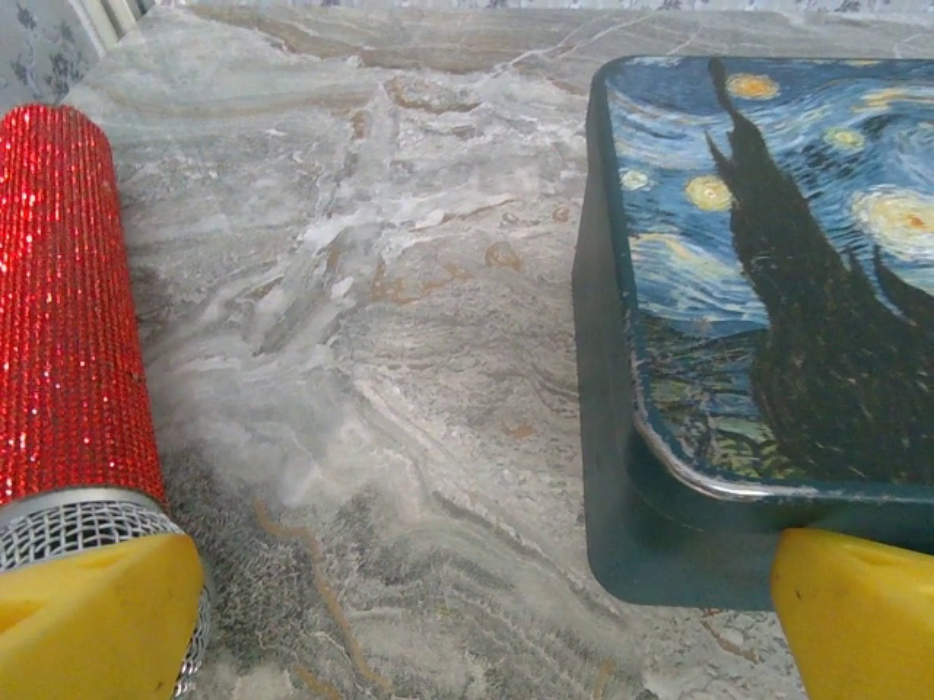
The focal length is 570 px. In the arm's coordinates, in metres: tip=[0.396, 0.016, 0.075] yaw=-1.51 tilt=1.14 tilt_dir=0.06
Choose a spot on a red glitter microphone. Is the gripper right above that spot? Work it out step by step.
Red glitter microphone: pixel (66, 306)
Going straight down, the gripper lands at: (483, 648)
Offset right in the image ≈ -0.117 m
Offset up in the image ≈ 0.078 m
Image right, in the arm's axes = (cos(yaw), sin(yaw)) = (cos(-1.51), sin(-1.51)) = (0.061, -0.998)
Image up, in the arm's axes = (-sin(yaw), cos(yaw)) = (0.998, 0.061)
Move = offset right · image right + offset up · image up = -0.117 · (0.061, -0.998) + 0.078 · (0.998, 0.061) = (0.071, 0.122) m
Goal = tip + move = (0.396, 0.016) + (0.071, 0.122) = (0.467, 0.138) m
Distance to move = √(0.071² + 0.122²) = 0.141 m
Lined up (within 0.02 m)? 0.141 ≥ 0.02, so no
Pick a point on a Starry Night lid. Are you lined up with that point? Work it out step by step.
Starry Night lid: pixel (759, 292)
Going straight down, the gripper lands at: (483, 648)
Offset right in the image ≈ 0.051 m
Offset up in the image ≈ 0.043 m
Image right, in the arm's axes = (cos(yaw), sin(yaw)) = (cos(-1.51), sin(-1.51)) = (0.061, -0.998)
Image up, in the arm's axes = (-sin(yaw), cos(yaw)) = (0.998, 0.061)
Move = offset right · image right + offset up · image up = 0.051 · (0.061, -0.998) + 0.043 · (0.998, 0.061) = (0.046, -0.048) m
Goal = tip + move = (0.396, 0.016) + (0.046, -0.048) = (0.442, -0.032) m
Distance to move = √(0.046² + (-0.048)²) = 0.066 m
Lined up (within 0.02 m)? 0.066 ≥ 0.02, so no
